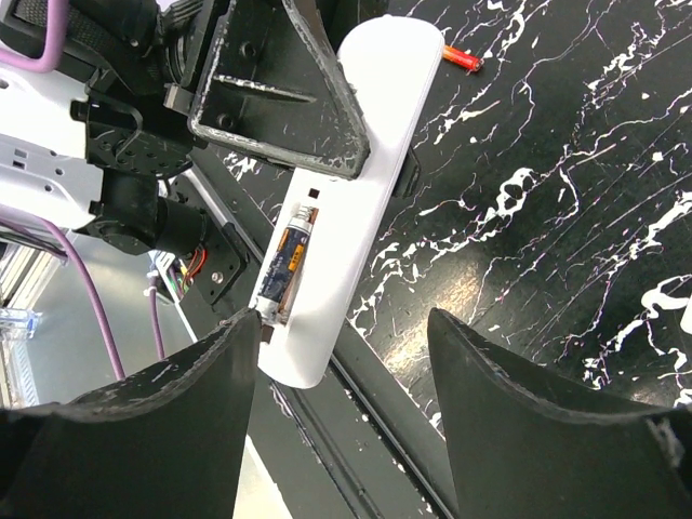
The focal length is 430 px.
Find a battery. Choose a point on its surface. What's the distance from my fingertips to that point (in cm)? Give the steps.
Where the fingertips would meet: pixel (345, 319), depth: about 14.9 cm
Battery: pixel (289, 254), depth: about 16.1 cm
Forward = object depth - fingertip depth = 16.1 - 14.9 = 1.2 cm
Right of the fingertips: about -2.1 cm
Down from the fingertips: about -2.3 cm
Total distance = sqrt(forward^2 + right^2 + down^2) = sqrt(1.2^2 + (-2.1)^2 + (-2.3)^2) = 3.3 cm
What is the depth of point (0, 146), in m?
0.339
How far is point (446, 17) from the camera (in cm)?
41.1
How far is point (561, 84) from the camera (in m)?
0.339
